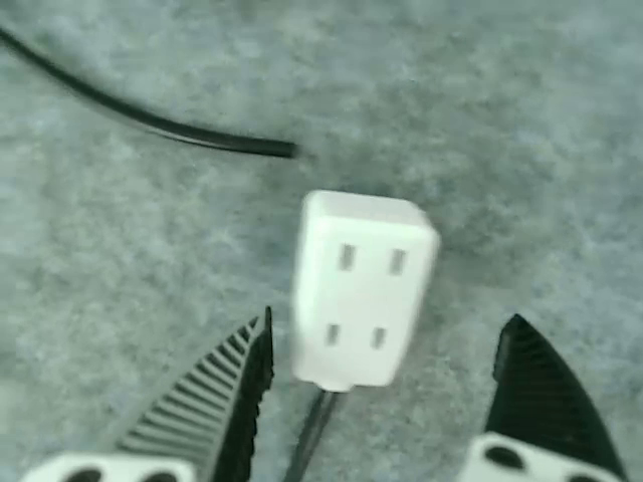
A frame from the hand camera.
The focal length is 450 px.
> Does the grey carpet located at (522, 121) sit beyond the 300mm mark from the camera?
No
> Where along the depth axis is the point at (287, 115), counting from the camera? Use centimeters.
12cm, roughly.
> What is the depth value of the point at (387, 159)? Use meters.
I'd say 0.12m.
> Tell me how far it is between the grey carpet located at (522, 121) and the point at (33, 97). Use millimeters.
Estimated: 125mm.
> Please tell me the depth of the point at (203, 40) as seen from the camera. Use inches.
Approximately 4in.
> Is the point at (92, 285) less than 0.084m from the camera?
No
